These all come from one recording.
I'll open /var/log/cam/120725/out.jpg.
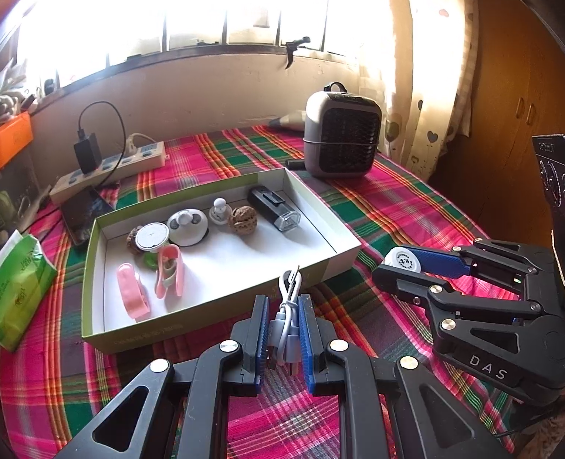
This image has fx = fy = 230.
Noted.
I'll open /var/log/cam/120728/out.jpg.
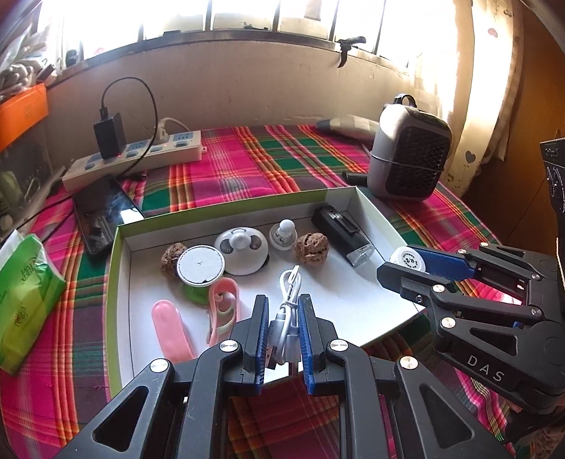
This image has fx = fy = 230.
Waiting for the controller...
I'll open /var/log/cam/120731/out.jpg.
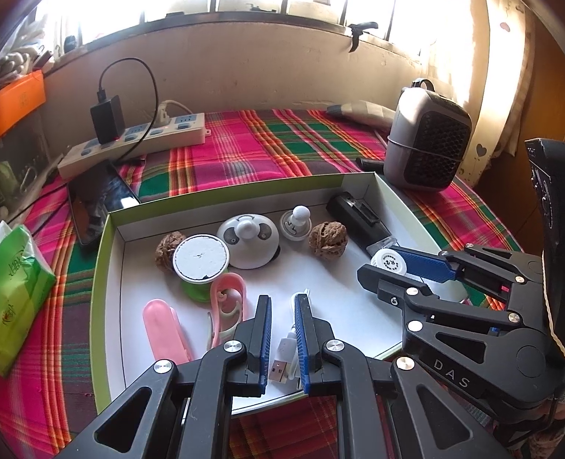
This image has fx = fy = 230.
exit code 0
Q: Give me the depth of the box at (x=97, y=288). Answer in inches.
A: 3.9 inches
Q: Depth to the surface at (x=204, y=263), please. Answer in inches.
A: 4.8 inches
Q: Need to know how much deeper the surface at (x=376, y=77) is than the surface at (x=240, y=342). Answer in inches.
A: 14.7 inches
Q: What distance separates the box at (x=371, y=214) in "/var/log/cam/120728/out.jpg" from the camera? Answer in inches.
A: 8.7 inches
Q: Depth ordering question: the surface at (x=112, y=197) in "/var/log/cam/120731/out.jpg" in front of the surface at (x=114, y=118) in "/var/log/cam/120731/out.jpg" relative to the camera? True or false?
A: true
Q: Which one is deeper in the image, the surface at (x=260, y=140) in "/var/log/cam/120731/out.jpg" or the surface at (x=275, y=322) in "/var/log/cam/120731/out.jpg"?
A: the surface at (x=260, y=140) in "/var/log/cam/120731/out.jpg"
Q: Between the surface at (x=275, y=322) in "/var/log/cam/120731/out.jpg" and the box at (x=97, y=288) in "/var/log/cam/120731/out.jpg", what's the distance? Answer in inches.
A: 4.5 inches
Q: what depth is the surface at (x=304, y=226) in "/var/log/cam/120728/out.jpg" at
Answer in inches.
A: 9.1 inches
